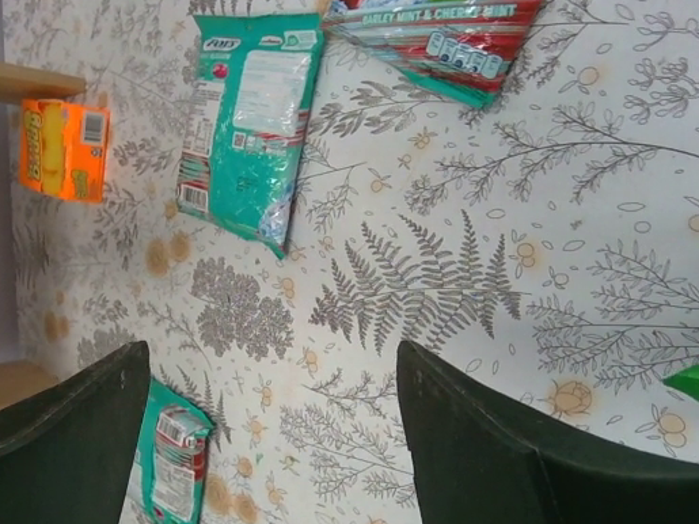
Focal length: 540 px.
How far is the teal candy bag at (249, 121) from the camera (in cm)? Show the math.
Actual size ≈ 16.5 cm
Opposite edges: (238, 234), (260, 16)
Size in the image = sqrt((260 - 238)^2 + (234 - 16)^2) = 219 px
Depth = focal length * actual size / size in the image = 540 * 16.5 / 219 = 40.7 cm
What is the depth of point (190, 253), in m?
0.51
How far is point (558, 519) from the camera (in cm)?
6.3
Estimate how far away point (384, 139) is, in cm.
35.3
